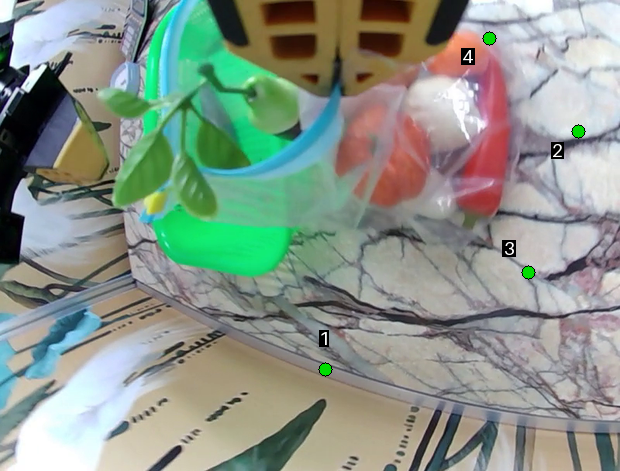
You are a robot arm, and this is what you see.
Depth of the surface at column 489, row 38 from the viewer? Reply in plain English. The surface at column 489, row 38 is at a depth of 244 mm.
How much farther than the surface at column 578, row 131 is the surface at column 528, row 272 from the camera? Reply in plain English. The extra depth of the surface at column 528, row 272 over the surface at column 578, row 131 is 63 mm.
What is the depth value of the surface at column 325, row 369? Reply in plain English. The surface at column 325, row 369 sits 445 mm from the camera.
